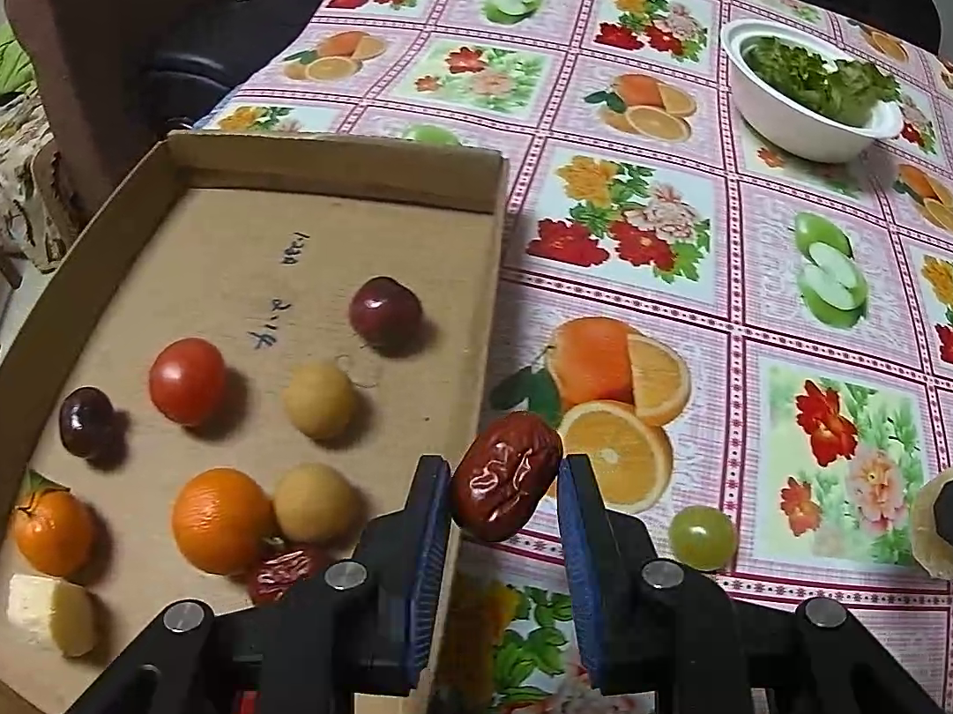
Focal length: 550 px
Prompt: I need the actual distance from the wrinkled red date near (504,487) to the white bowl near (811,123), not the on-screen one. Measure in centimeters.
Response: 30.6 centimeters.

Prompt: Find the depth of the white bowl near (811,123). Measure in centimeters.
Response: 28.4 centimeters.

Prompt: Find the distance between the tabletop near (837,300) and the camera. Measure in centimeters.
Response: 25.4 centimeters.

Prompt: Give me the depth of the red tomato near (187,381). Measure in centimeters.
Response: 17.6 centimeters.

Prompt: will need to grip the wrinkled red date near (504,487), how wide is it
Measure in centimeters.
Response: 1.9 centimeters.

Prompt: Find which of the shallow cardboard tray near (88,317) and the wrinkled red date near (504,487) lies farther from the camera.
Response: The shallow cardboard tray.

